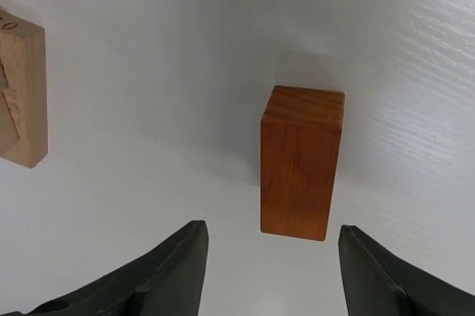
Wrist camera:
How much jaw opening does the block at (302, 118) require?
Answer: 2.8 cm
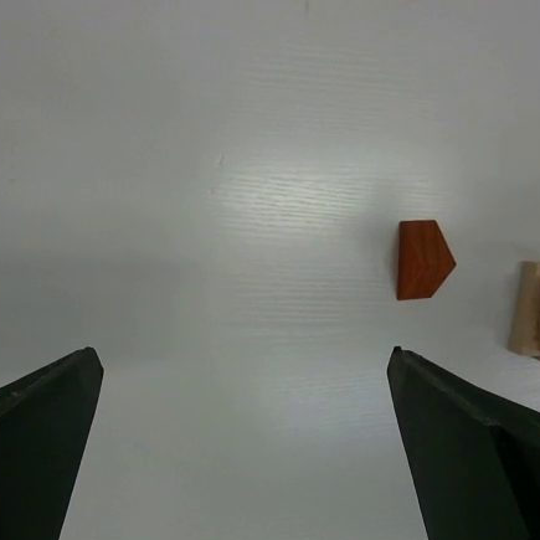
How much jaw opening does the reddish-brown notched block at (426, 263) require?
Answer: 3.7 cm
